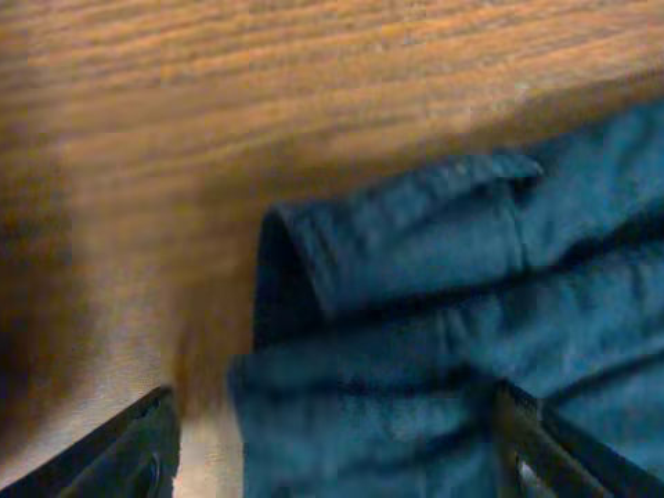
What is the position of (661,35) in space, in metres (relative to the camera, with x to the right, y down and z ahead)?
(0.083, -0.054, 0.111)

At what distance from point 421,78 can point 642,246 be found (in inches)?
2.53

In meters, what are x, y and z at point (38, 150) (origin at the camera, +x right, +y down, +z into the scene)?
(-0.064, -0.021, 0.097)

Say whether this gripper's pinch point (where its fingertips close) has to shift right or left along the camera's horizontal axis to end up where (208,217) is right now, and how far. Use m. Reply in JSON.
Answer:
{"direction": "left", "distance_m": 0.029}

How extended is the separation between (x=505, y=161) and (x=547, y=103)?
0.088 feet

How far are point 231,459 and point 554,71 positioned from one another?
122 millimetres

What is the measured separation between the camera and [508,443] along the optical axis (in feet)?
0.284

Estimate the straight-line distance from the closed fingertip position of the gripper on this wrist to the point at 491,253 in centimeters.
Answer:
4.7

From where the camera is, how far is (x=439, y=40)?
0.105m

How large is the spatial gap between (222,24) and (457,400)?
3.83 inches

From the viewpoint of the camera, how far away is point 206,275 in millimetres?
103

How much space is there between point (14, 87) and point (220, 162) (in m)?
0.046

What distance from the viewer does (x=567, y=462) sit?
0.213 feet

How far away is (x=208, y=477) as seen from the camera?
0.345 feet

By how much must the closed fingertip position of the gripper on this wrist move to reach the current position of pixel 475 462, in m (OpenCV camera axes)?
(0.031, 0.013, 0.003)

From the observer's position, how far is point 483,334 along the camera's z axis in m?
0.094

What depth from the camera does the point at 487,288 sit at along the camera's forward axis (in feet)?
0.324

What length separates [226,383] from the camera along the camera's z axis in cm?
10.4

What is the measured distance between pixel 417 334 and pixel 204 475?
0.061 meters

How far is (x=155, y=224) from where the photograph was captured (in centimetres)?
10.1

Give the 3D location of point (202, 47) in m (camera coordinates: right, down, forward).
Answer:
(-0.029, -0.045, 0.100)

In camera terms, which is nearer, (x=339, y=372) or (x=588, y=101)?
(x=339, y=372)
